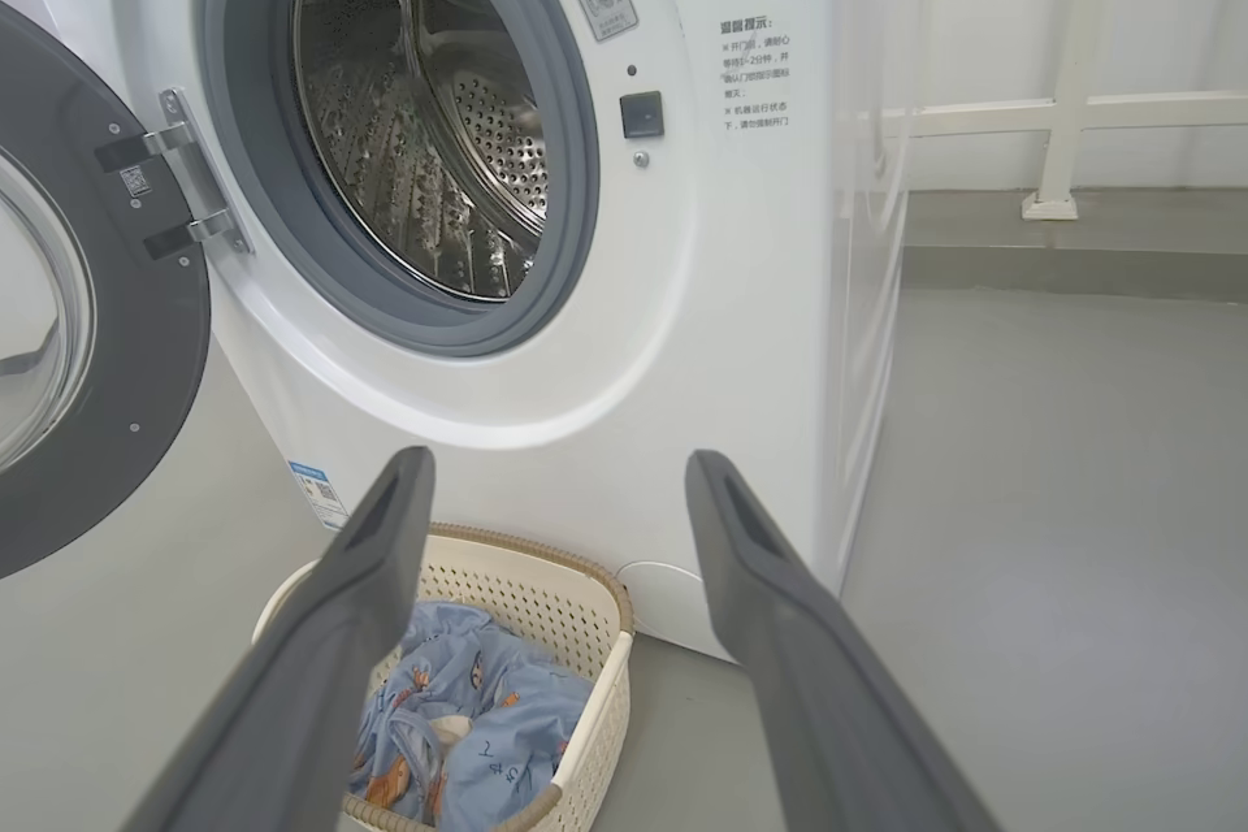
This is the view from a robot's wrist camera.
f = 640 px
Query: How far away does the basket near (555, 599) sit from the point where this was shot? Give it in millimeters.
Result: Looks like 560 millimeters.
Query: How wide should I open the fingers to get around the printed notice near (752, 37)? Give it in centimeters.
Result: Around 2.9 centimeters across.
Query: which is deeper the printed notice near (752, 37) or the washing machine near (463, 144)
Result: That would be the washing machine.
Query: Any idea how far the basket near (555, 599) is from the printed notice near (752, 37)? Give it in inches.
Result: They're about 17.4 inches apart.
